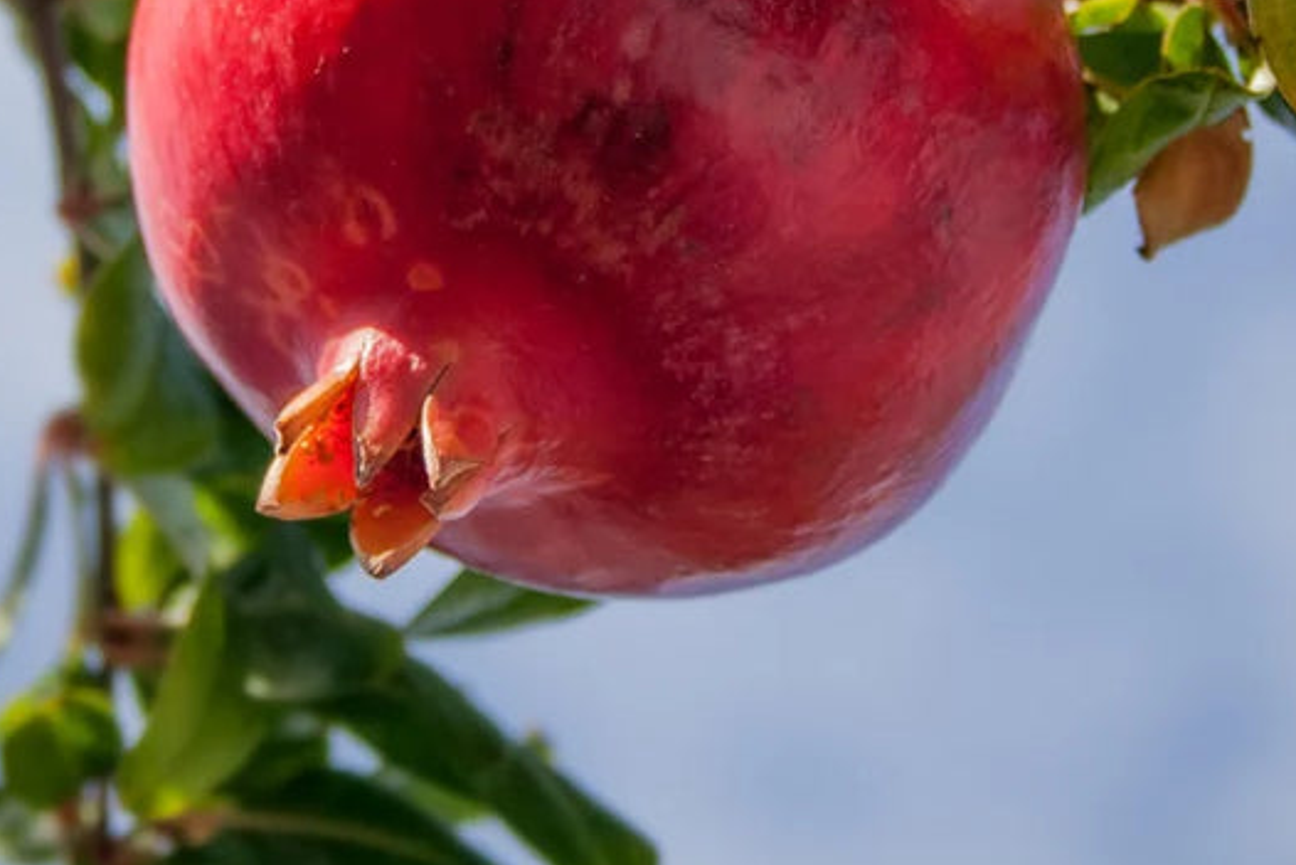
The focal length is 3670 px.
Operator: The narrow pointed leaf @ (501, 782) is how far from the yellowing leaf @ (1193, 183)? Tell me briefly.
Robot: Around 4.8 inches.
Operator: If I'm looking through this camera, how far away is the narrow pointed leaf @ (501, 782)? Answer in a sentence.
Robot: It's roughly 16.0 inches from the lens.
Operator: Please estimate how far the spot at pixel (733, 373) lies from the red pomegranate @ (597, 129). Answer in a sentence.
Robot: I'd say 0.9 inches.
Operator: Distance of the spot at pixel (567, 462) from the lens? Tell me briefly.
Robot: Approximately 11.7 inches.
Operator: Estimate the distance between the camera and the spot at pixel (333, 52). Tell me briefly.
Robot: About 11.5 inches.
